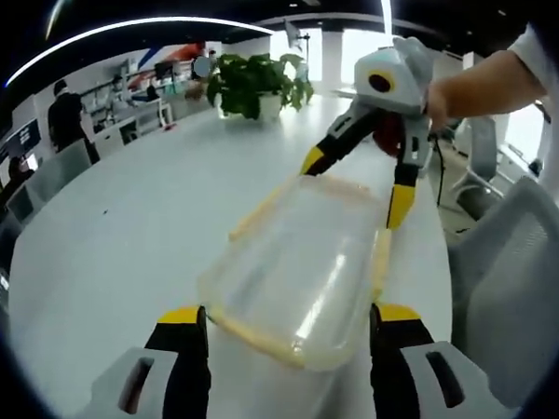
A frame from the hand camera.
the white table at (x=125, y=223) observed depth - 269 millimeters
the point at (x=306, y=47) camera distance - 1707 millimeters
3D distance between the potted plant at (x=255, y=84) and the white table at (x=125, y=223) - 531 millimeters
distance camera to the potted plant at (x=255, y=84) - 533 millimeters
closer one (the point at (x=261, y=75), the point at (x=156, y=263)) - The point at (x=156, y=263)
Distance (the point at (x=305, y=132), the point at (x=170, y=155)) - 415 millimeters
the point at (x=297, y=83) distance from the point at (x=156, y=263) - 684 millimeters
